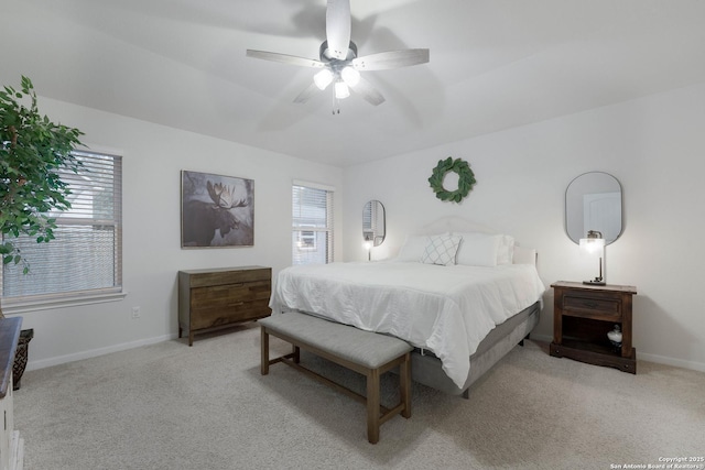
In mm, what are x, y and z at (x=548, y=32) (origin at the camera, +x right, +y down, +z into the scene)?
(1373, -1423, 2102)

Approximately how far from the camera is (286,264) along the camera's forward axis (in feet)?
15.1

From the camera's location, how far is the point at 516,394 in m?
2.18

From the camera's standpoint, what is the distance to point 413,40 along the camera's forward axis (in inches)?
86.4

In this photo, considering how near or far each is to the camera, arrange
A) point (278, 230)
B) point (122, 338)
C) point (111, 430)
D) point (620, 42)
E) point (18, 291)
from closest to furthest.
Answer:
point (111, 430) < point (620, 42) < point (18, 291) < point (122, 338) < point (278, 230)

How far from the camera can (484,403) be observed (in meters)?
2.07

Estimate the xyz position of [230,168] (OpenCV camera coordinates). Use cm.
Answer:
(-160, -87, 394)

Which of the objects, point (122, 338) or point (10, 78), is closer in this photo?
point (10, 78)

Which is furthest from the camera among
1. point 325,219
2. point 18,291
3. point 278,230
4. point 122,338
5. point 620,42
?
point 325,219

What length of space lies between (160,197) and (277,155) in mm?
1676

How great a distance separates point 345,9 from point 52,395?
3295 mm

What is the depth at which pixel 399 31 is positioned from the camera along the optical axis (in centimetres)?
210

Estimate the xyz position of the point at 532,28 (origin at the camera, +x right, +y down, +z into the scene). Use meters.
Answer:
(1.24, -1.42, 2.06)

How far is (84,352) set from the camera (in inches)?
113

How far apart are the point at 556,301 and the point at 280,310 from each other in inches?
109

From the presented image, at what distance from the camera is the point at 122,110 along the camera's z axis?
3002 millimetres

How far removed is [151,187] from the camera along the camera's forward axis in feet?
10.8

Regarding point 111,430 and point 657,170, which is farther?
point 657,170

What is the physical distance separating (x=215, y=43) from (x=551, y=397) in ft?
11.7

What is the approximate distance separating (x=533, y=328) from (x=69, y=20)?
15.8 feet

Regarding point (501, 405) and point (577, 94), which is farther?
point (577, 94)

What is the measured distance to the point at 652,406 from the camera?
2.01 metres

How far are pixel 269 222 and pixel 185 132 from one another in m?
1.53
